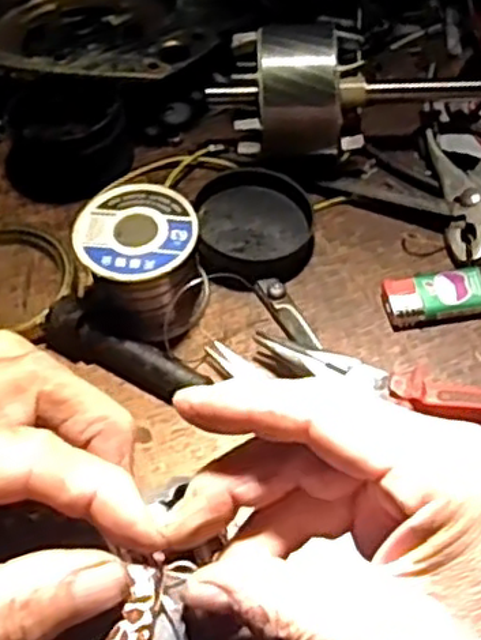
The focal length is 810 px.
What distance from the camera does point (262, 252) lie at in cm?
39.6

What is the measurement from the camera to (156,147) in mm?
453

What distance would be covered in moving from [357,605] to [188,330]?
0.623 feet

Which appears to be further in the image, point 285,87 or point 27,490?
point 285,87

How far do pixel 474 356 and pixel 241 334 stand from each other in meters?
0.109

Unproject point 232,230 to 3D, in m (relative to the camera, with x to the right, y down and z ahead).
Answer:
(-0.003, -0.043, 0.402)

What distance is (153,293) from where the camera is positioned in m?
0.370

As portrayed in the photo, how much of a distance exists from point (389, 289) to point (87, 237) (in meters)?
0.138

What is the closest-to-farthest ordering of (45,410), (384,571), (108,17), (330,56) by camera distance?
(384,571) < (45,410) < (330,56) < (108,17)

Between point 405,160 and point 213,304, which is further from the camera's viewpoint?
point 405,160

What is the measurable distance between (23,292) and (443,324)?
20.0cm

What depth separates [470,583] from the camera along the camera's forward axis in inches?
8.20

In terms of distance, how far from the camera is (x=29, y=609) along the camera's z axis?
0.712 feet

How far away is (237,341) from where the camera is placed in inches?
14.90

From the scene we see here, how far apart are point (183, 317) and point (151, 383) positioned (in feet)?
0.132

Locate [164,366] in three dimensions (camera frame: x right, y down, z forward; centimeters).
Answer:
(-3.2, 2.1, 35.6)

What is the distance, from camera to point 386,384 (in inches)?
13.45

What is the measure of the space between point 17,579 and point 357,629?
0.303 feet

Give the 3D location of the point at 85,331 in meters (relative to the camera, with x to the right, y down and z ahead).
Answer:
(-0.068, 0.006, 0.370)

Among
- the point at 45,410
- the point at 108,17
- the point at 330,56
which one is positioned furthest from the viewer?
the point at 108,17

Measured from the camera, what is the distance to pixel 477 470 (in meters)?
0.211

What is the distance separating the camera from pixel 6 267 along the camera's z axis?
0.408 meters

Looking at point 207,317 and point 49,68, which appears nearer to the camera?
point 207,317
